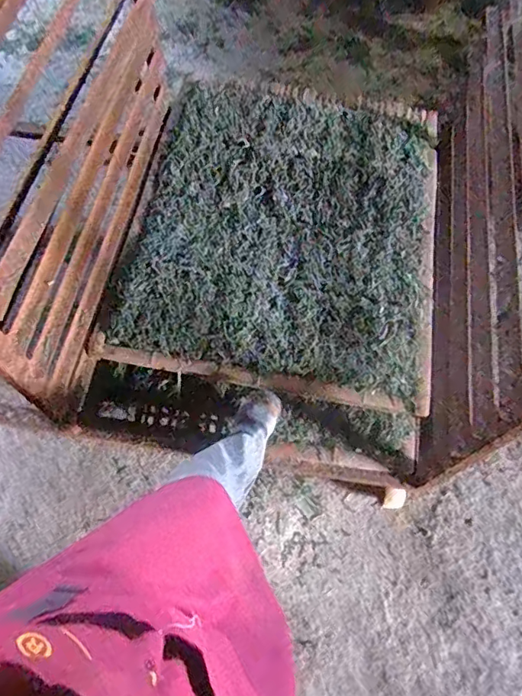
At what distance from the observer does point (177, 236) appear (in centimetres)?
132.4

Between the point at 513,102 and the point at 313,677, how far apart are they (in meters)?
1.306

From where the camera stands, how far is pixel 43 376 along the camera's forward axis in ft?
3.293

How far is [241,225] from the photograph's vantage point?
137.3cm

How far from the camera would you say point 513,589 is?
1269 millimetres

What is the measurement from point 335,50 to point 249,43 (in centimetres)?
39.4

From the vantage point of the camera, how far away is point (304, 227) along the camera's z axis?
1.374m

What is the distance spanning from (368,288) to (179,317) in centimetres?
47.2

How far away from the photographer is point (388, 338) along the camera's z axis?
121.5cm

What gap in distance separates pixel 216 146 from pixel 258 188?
0.195 metres

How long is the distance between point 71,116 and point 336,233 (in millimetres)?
699

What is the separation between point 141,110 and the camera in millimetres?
1359

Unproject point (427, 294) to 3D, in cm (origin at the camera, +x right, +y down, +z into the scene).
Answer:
(41.8, -13.3, 127.5)

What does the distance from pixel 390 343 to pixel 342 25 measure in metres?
1.915

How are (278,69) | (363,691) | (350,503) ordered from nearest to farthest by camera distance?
(363,691) < (350,503) < (278,69)

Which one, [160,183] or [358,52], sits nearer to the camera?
[160,183]

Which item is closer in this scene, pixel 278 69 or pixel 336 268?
pixel 336 268

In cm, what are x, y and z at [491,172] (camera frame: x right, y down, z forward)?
(46.1, -35.1, 101.6)

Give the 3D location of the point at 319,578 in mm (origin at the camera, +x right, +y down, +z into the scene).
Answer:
(146, 577, 1276)

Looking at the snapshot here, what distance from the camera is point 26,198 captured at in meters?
0.905

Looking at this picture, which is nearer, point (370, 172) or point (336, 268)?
point (336, 268)

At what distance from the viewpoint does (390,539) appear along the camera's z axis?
4.328ft

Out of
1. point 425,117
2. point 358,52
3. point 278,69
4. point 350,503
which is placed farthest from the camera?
point 358,52
